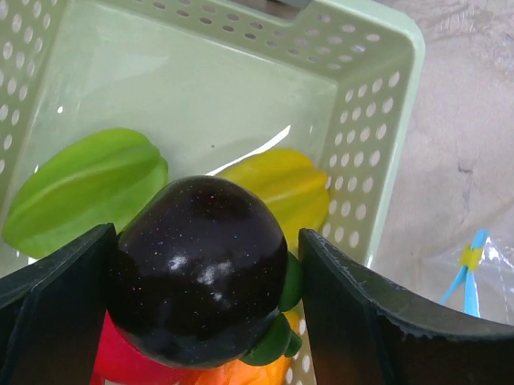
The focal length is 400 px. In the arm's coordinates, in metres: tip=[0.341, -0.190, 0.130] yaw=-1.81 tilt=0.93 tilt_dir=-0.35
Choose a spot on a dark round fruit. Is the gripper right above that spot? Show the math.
Dark round fruit: at (201, 223)
Going straight down, the gripper lands at: (207, 234)
Gap right in the picture: about -0.006 m
Gap up in the picture: about 0.007 m
Picture right, in the arm's axes = (cos(yaw), sin(yaw)) = (cos(-1.81), sin(-1.81)) = (-0.237, -0.972)
Picture up, in the arm's axes = (-sin(yaw), cos(yaw)) = (0.972, -0.237)
Move = gap right * picture right + gap up * picture up = -0.006 * (-0.237, -0.972) + 0.007 * (0.972, -0.237) = (0.008, 0.004) m
New position = tip + move = (0.341, -0.190) + (0.008, 0.004) = (0.349, -0.186) m
Distance to move = sqrt(0.008^2 + 0.004^2) = 0.009 m
Lined up (within 0.02 m)? 0.009 < 0.02, so yes
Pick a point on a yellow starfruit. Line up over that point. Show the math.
Yellow starfruit: at (281, 182)
Going straight down, the gripper lands at: (207, 234)
Gap right in the picture: about 0.047 m
Gap up in the picture: about 0.024 m
Picture right, in the arm's axes = (cos(yaw), sin(yaw)) = (cos(-1.81), sin(-1.81)) = (-0.237, -0.972)
Picture up, in the arm's axes = (-sin(yaw), cos(yaw)) = (0.972, -0.237)
Move = gap right * picture right + gap up * picture up = 0.047 * (-0.237, -0.972) + 0.024 * (0.972, -0.237) = (0.012, -0.051) m
New position = tip + move = (0.341, -0.190) + (0.012, -0.051) = (0.353, -0.241) m
Distance to move = sqrt(0.012^2 + (-0.051)^2) = 0.052 m
Lined up before the move (within 0.02 m)? 0.052 >= 0.02, so no
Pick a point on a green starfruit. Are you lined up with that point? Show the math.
Green starfruit: at (85, 186)
Going straight down, the gripper lands at: (207, 234)
Gap right in the picture: about -0.056 m
Gap up in the picture: about 0.019 m
Picture right, in the arm's axes = (cos(yaw), sin(yaw)) = (cos(-1.81), sin(-1.81)) = (-0.237, -0.972)
Picture up, in the arm's axes = (-sin(yaw), cos(yaw)) = (0.972, -0.237)
Move = gap right * picture right + gap up * picture up = -0.056 * (-0.237, -0.972) + 0.019 * (0.972, -0.237) = (0.032, 0.050) m
New position = tip + move = (0.341, -0.190) + (0.032, 0.050) = (0.373, -0.140) m
Distance to move = sqrt(0.032^2 + 0.050^2) = 0.059 m
Lined up (within 0.02 m)? 0.059 >= 0.02, so no
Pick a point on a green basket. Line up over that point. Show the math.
Green basket: at (373, 132)
Going straight down, the gripper lands at: (207, 234)
Gap right in the picture: about 0.097 m
Gap up in the picture: about 0.051 m
Picture right, in the arm's axes = (cos(yaw), sin(yaw)) = (cos(-1.81), sin(-1.81)) = (-0.237, -0.972)
Picture up, in the arm's axes = (-sin(yaw), cos(yaw)) = (0.972, -0.237)
Move = gap right * picture right + gap up * picture up = 0.097 * (-0.237, -0.972) + 0.051 * (0.972, -0.237) = (0.027, -0.106) m
New position = tip + move = (0.341, -0.190) + (0.027, -0.106) = (0.368, -0.296) m
Distance to move = sqrt(0.027^2 + (-0.106)^2) = 0.109 m
Lined up before the move (within 0.02 m)? 0.109 >= 0.02, so no
